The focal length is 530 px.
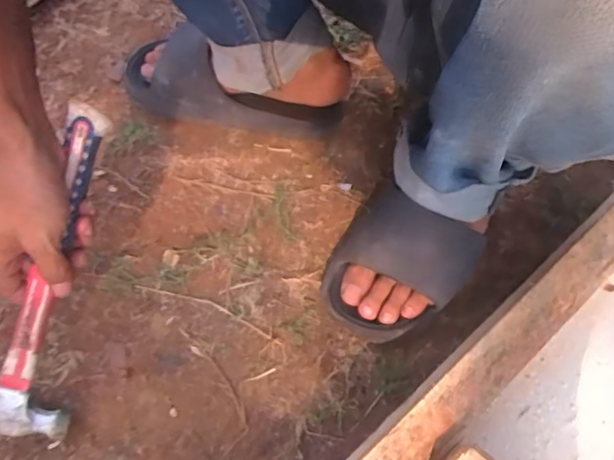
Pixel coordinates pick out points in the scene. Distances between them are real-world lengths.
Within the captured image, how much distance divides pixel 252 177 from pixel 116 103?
0.194 m

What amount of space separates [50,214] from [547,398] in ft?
1.347

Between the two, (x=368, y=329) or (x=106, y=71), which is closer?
(x=368, y=329)

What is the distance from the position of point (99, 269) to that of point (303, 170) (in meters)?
0.234

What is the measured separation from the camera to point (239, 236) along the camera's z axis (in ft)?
1.766

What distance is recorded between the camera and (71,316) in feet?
1.673

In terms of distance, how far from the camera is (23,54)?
0.350 meters

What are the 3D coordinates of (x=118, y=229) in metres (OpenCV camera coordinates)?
(-0.195, -0.001, 0.550)

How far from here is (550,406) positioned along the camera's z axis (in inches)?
17.01

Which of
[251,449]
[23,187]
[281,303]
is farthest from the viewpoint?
[281,303]

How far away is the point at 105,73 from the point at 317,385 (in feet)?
1.462

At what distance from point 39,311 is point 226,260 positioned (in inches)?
6.83

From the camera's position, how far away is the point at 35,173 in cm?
36.1

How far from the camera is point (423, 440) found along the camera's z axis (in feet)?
1.239

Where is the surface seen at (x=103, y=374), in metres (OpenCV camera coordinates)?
(-0.181, 0.129, 0.470)

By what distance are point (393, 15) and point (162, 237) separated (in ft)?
1.013

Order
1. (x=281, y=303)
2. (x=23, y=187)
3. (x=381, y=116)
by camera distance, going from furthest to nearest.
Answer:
(x=381, y=116) > (x=281, y=303) > (x=23, y=187)

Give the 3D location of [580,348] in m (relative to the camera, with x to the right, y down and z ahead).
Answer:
(0.234, 0.102, 0.456)

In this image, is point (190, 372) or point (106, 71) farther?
point (106, 71)

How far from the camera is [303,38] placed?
49.5 cm

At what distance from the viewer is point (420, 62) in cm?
41.0

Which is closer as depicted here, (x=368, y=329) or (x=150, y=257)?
(x=368, y=329)

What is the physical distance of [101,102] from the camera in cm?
62.2
